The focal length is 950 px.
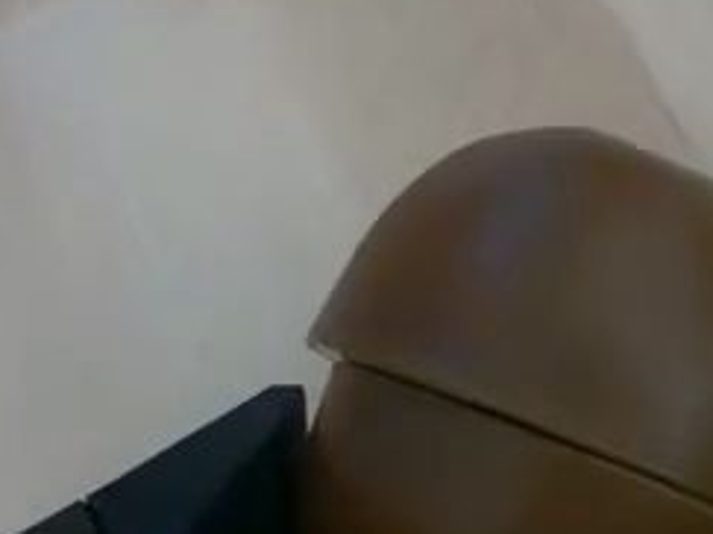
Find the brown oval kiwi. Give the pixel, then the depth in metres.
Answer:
(558,418), 0.083 metres

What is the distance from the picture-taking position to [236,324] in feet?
0.491

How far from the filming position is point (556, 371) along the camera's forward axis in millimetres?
84

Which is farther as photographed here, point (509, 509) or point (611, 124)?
point (611, 124)

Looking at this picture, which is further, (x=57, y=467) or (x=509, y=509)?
(x=57, y=467)

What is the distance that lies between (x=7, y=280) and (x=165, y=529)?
0.097m

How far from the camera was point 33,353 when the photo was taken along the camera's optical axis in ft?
0.511

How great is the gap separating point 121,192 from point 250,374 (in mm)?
37

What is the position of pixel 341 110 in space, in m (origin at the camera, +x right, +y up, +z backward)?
(-0.002, 0.025, -0.152)

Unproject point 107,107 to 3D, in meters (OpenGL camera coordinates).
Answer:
(-0.040, 0.026, -0.160)

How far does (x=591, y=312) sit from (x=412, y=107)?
7.2cm

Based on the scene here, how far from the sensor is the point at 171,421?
149mm

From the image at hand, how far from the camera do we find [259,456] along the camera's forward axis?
0.088 m

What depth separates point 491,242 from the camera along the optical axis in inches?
3.56

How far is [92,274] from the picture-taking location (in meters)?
0.156

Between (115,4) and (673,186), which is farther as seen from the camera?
(115,4)

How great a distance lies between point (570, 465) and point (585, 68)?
0.266ft

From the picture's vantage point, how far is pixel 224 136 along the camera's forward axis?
155mm
